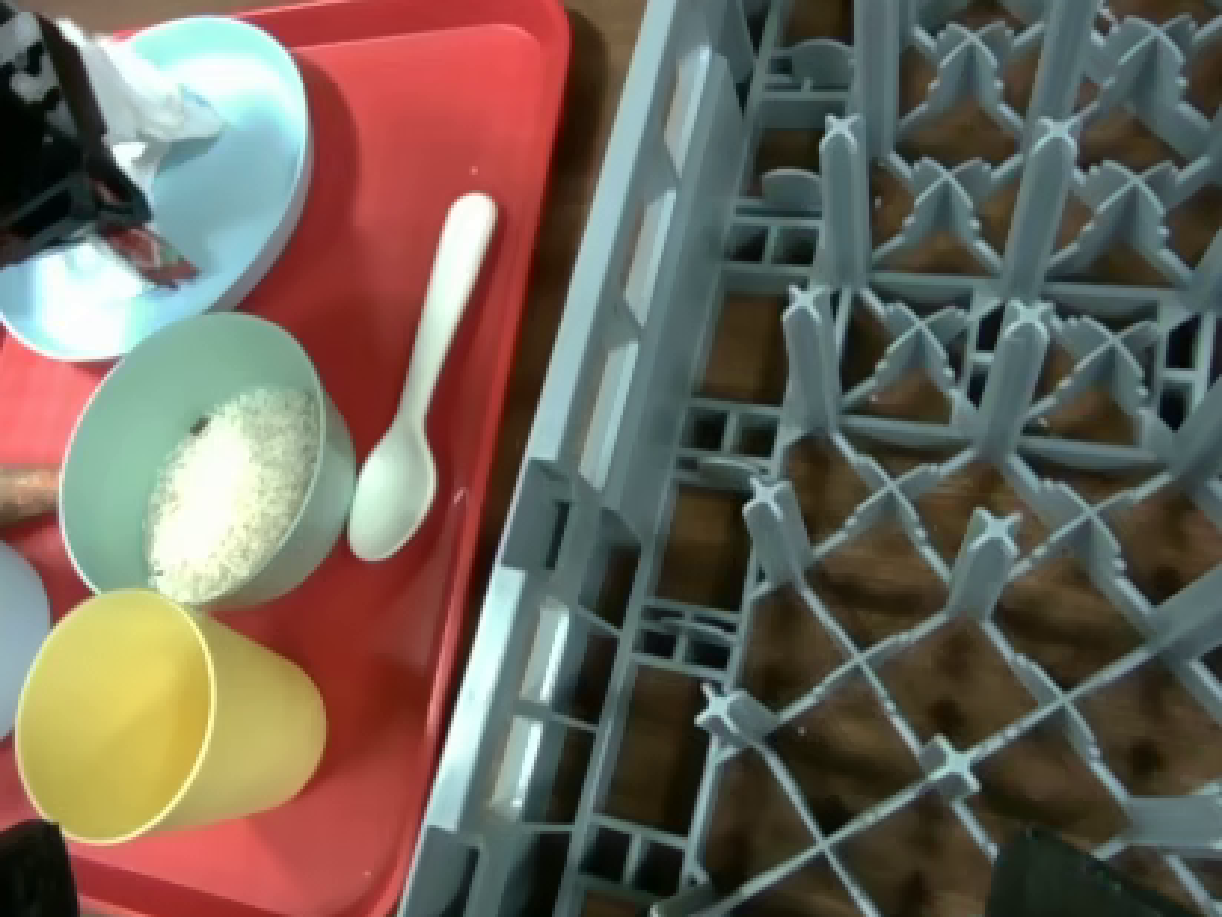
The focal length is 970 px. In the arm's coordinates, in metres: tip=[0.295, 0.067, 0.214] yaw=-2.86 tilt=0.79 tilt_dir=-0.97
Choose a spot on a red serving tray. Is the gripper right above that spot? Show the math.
Red serving tray: pixel (431, 63)
Going straight down, the gripper lands at: (753, 844)
Offset right in the image ≈ -0.121 m
Offset up in the image ≈ 0.333 m
Image right, in the arm's axes = (cos(yaw), sin(yaw)) = (cos(-2.86), sin(-2.86)) = (-0.961, -0.278)
Image up, in the arm's axes = (-sin(yaw), cos(yaw)) = (0.278, -0.961)
Move = offset right × image right + offset up × image up = -0.121 × (-0.961, -0.278) + 0.333 × (0.278, -0.961) = (0.209, -0.286) m
Target = tip + move = (0.295, 0.067) + (0.209, -0.286) = (0.504, -0.219) m
Distance to move = √(0.209² + (-0.286)²) = 0.354 m
Lined up (within 0.02 m)? 0.354 ≥ 0.02, so no
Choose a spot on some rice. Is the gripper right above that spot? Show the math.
Rice: pixel (232, 482)
Going straight down, the gripper lands at: (753, 844)
Offset right in the image ≈ -0.198 m
Offset up in the image ≈ 0.139 m
Image right, in the arm's axes = (cos(yaw), sin(yaw)) = (cos(-2.86), sin(-2.86)) = (-0.961, -0.278)
Image up, in the arm's axes = (-sin(yaw), cos(yaw)) = (0.278, -0.961)
Move = offset right × image right + offset up × image up = -0.198 × (-0.961, -0.278) + 0.139 × (0.278, -0.961) = (0.229, -0.079) m
Target = tip + move = (0.295, 0.067) + (0.229, -0.079) = (0.524, -0.012) m
Distance to move = √(0.229² + (-0.079)²) = 0.242 m
Lined up (within 0.02 m)? 0.242 ≥ 0.02, so no
